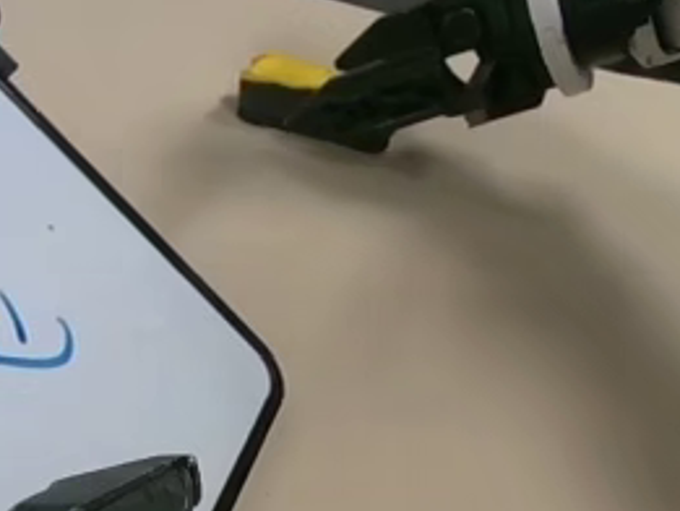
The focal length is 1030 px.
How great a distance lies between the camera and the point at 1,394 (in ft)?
0.78

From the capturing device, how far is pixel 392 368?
33.5 cm

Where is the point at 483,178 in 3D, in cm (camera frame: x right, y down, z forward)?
(6.5, -3.4, 46.8)

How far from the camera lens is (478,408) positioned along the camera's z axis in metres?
0.32

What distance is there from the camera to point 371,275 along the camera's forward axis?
385mm

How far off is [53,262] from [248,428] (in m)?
0.07

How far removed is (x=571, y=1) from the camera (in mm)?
403

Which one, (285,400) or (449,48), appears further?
(449,48)

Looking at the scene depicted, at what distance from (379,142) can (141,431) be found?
0.24 m

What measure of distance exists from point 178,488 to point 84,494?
16mm

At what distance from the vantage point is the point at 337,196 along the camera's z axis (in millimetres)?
435

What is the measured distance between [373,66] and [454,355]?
0.16 meters

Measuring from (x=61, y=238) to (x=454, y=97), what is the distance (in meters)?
0.21

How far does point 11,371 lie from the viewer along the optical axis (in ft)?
0.80

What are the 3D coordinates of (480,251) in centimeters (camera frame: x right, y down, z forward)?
(5.6, -0.1, 41.0)

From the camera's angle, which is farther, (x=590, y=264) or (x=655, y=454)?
(x=590, y=264)

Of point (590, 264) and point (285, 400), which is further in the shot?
point (590, 264)

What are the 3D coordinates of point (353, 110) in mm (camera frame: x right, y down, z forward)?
(7, -62, 465)

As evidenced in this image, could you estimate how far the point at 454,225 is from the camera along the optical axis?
427 mm

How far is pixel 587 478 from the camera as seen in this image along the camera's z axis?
298 millimetres

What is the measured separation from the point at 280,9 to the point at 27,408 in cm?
44.2
